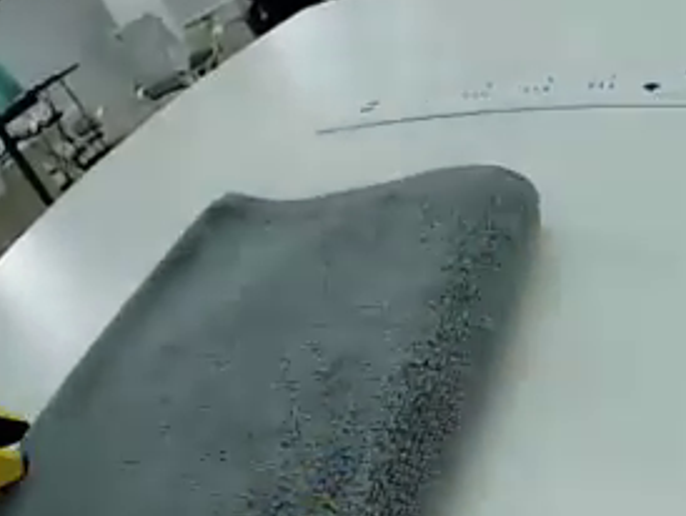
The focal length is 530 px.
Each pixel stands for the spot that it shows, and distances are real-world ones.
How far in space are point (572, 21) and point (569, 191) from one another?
261mm

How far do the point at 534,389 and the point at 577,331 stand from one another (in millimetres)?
26

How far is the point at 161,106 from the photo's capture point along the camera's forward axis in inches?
115.56

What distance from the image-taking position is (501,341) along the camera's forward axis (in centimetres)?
17.2

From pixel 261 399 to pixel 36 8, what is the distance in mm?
5229

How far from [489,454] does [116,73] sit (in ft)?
17.057

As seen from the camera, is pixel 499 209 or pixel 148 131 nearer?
pixel 499 209

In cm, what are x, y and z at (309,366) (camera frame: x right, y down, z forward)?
(-1.0, 3.4, 16.2)

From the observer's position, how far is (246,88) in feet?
2.010

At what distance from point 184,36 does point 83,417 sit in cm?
389.6

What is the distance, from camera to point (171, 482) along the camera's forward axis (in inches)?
5.82

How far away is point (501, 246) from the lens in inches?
6.91

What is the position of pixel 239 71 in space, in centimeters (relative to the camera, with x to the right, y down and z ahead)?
(-15.0, -27.5, 73.1)

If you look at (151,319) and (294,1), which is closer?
(151,319)

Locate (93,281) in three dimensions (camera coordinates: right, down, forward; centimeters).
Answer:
(-18.5, 1.4, 36.3)

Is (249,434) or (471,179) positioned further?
(471,179)

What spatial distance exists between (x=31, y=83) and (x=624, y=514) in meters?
5.064

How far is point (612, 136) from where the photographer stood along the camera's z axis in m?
0.239

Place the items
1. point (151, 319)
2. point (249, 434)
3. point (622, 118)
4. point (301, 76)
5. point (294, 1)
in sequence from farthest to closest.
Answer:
point (294, 1) > point (301, 76) > point (622, 118) > point (151, 319) > point (249, 434)

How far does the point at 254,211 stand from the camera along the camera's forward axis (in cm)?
26.8

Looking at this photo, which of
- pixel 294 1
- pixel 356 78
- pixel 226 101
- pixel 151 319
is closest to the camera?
pixel 151 319

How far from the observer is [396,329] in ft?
0.527

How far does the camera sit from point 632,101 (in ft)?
0.848
